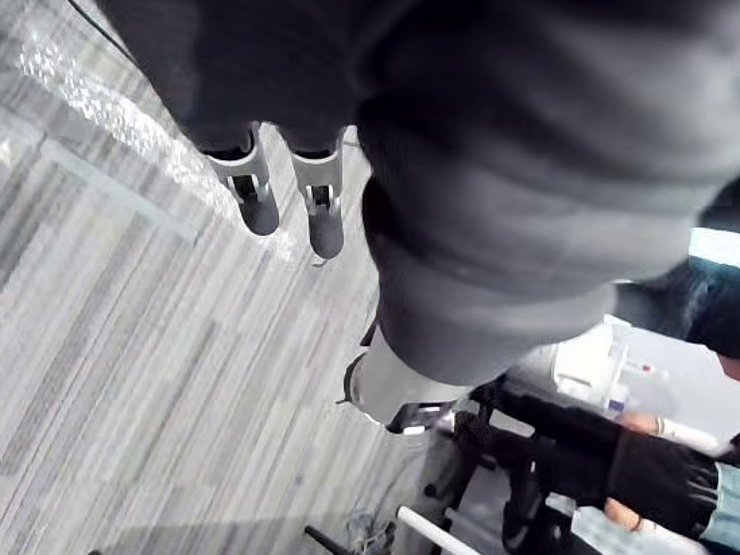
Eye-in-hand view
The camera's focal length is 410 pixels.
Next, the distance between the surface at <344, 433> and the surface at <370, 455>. Roughly 0.24m
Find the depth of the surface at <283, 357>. Roughly 1.03m
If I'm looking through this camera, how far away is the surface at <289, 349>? Roughly 1.04m
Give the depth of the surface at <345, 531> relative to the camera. Roughly 1.47m
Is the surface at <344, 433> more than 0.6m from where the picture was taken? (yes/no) Yes
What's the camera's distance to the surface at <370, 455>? Roughly 1.49m
